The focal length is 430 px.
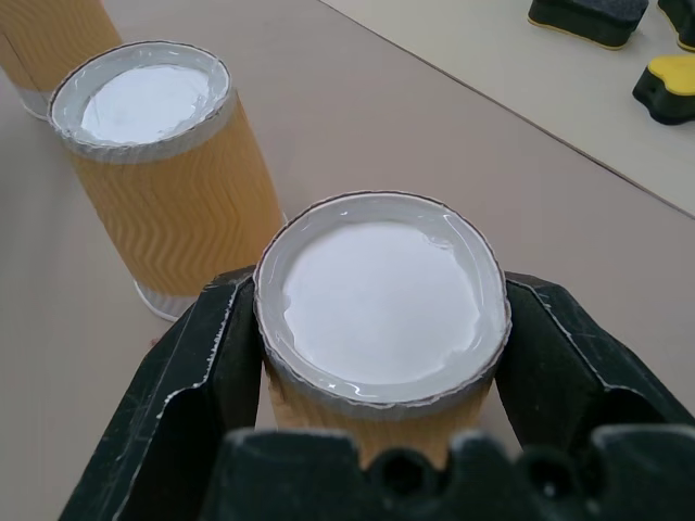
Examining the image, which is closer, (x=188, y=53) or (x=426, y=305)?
(x=426, y=305)

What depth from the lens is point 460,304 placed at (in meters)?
0.09

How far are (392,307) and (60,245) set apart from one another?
180mm

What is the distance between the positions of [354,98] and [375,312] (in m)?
0.20

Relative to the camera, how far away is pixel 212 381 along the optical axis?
0.06 m

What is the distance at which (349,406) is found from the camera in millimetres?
73

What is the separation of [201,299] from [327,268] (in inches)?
1.05

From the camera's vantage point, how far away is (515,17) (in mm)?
314

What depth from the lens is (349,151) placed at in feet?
0.76

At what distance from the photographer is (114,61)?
13.8 cm

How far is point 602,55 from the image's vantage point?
284 millimetres

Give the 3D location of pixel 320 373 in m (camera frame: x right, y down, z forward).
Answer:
(-0.004, 0.020, 0.076)

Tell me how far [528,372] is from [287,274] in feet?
0.17

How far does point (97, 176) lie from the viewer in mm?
126

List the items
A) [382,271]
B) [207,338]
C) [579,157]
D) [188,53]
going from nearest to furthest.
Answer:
[207,338], [382,271], [188,53], [579,157]

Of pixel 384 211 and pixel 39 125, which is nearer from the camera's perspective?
pixel 384 211

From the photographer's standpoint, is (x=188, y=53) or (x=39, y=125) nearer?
(x=188, y=53)

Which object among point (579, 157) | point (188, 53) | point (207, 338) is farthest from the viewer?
point (579, 157)

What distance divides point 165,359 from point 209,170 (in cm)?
8.1

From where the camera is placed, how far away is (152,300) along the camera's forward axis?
0.564 feet

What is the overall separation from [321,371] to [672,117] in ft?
0.88

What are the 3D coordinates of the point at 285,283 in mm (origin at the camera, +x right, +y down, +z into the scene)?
(-12, 5, 90)

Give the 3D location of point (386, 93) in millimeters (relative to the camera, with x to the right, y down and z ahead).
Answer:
(26, -102, 262)
